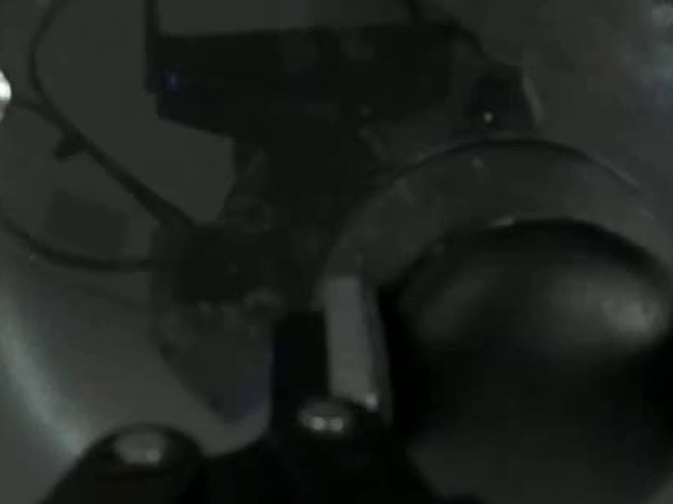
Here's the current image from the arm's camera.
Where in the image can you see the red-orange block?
No red-orange block in view, so I can't say.
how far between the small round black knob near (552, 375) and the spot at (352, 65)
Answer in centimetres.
Around 7.2 cm.
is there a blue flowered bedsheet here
Nope.
